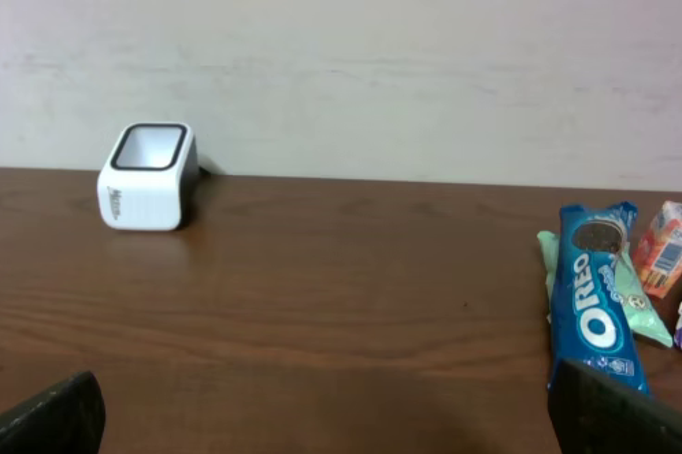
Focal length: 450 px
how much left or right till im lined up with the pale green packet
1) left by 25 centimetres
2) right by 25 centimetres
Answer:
2) right by 25 centimetres
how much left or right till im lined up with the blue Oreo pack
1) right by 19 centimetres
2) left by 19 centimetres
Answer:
1) right by 19 centimetres
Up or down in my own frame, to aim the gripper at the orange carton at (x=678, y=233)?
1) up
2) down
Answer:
2) down
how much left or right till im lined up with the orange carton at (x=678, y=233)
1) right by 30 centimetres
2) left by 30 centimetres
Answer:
1) right by 30 centimetres
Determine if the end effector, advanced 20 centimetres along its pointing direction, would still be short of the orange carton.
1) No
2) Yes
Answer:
2) Yes
